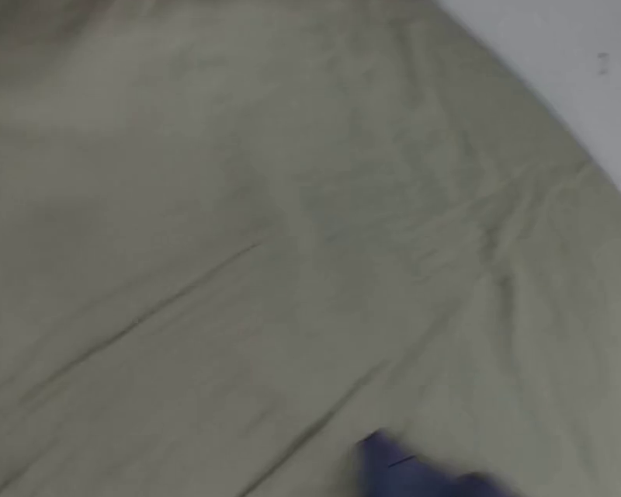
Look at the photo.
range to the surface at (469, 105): 0.512 m.
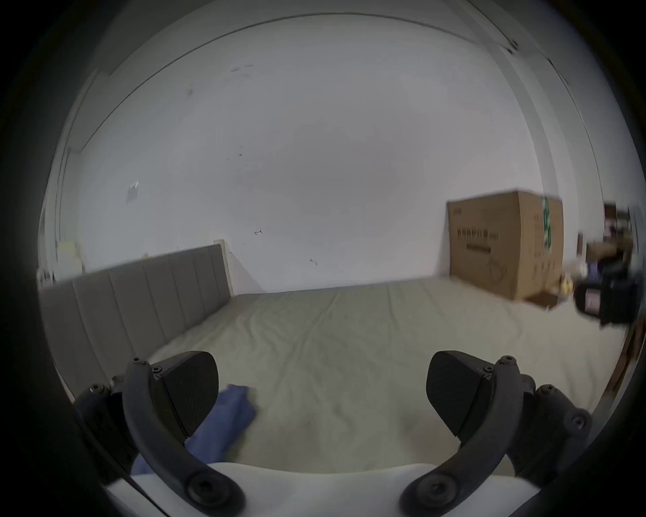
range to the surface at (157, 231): 1.252 m.
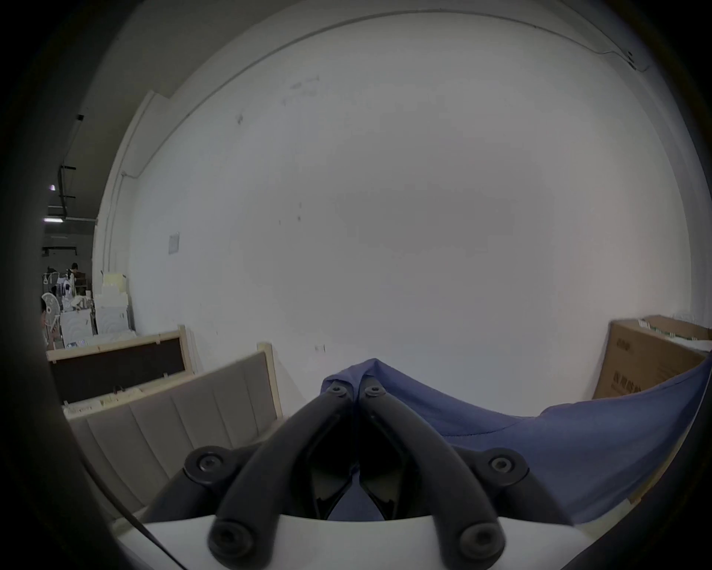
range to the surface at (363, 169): 0.746 m.
